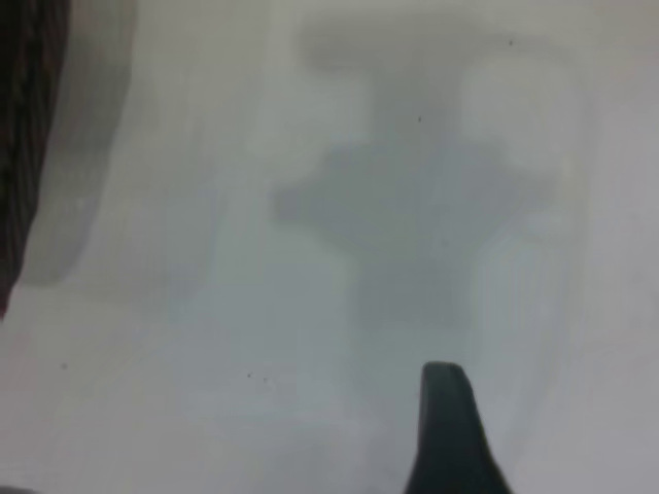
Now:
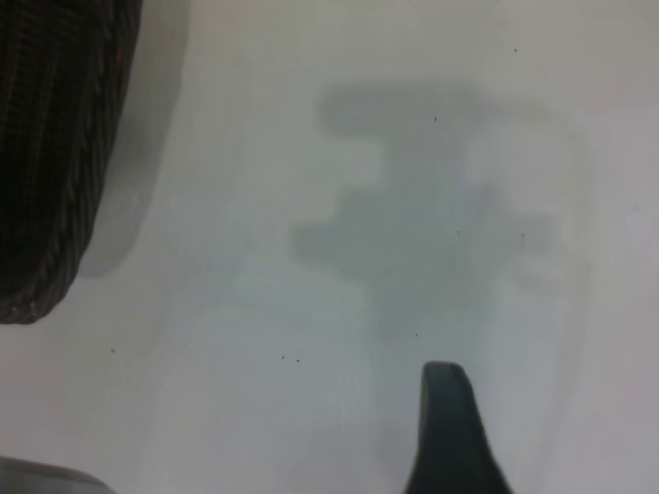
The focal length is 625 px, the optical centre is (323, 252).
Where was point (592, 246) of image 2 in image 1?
[586, 256]
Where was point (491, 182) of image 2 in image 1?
[480, 187]
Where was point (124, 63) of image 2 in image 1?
[55, 63]
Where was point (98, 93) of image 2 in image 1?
[25, 99]
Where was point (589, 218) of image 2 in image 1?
[584, 226]
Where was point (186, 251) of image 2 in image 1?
[143, 260]
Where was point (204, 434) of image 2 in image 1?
[165, 454]
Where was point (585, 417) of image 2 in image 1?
[570, 432]
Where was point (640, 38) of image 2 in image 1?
[650, 29]
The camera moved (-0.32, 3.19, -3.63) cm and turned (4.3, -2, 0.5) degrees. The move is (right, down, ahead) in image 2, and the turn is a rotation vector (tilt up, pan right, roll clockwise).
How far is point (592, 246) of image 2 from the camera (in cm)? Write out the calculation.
Match in image 1: (586, 256)
Lens distortion: small
Corrected for the turn = (586, 256) rotated by (-4.3, 2, -0.5) degrees = (613, 301)
Parallax in y = 301 - 246 = 55 px
Pixels from centre = 301 - 252 = 49 px
Depth = (focal length · move down - pixels from centre · move ahead) / parallax = (625 · 3.19 - 49 · (-3.63)) / 55 = (1993.75 - (-177.87)) / 55 = 2171.62 / 55 = 39.5 cm
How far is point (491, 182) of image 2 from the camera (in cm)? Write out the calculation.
Match in image 1: (480, 187)
Lens distortion: small
Corrected for the turn = (480, 187) rotated by (-4.3, 2, -0.5) degrees = (502, 232)
Parallax in y = 232 - 182 = 50 px
Pixels from centre = 232 - 252 = -20 px
Depth = (focal length · move down - pixels from centre · move ahead) / parallax = (625 · 3.19 - (-20) · (-3.63)) / 50 = (1993.75 - 72.6) / 50 = 1921.15 / 50 = 38.4 cm
